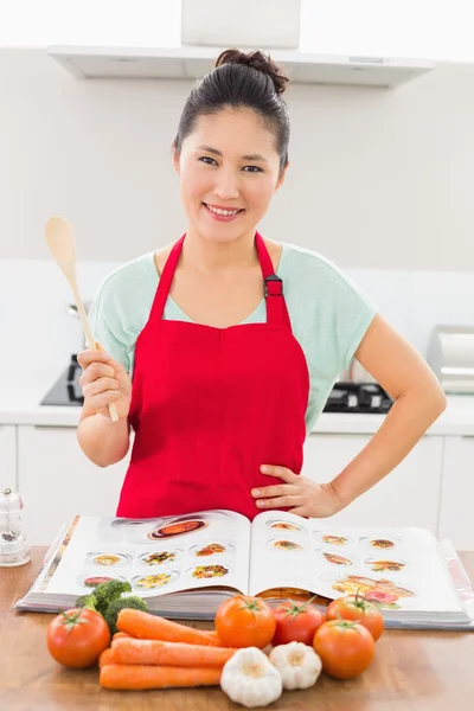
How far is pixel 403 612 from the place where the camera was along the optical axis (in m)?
1.14

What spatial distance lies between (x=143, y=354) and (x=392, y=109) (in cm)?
165

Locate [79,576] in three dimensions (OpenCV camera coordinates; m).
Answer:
(-0.22, 0.30, 1.18)

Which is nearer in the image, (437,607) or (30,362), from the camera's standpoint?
(437,607)

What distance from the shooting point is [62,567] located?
1.21 metres

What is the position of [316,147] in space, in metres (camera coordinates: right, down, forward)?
(0.27, -0.69, 2.86)

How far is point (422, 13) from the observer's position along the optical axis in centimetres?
298

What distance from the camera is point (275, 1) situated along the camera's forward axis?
8.33 ft

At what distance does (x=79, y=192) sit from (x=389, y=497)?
141cm

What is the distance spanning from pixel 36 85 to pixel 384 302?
140 cm

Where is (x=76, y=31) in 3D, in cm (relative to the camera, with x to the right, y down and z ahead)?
(-55, -111, 295)

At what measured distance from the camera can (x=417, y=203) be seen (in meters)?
2.91

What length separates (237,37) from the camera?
2.55 metres

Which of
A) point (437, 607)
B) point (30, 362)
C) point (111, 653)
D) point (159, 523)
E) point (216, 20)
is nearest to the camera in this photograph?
point (111, 653)

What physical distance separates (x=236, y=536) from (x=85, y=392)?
13.2 inches

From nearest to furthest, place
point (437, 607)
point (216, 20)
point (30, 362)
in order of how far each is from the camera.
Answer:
point (437, 607) < point (216, 20) < point (30, 362)

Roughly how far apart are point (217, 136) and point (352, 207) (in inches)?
60.5

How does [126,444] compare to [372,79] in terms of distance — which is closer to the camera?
[126,444]

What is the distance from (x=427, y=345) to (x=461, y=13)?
3.81ft

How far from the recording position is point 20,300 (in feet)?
10.1

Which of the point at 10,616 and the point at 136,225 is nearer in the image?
the point at 10,616

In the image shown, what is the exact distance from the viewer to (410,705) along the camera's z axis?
96cm

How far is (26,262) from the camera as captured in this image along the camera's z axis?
3.05 metres
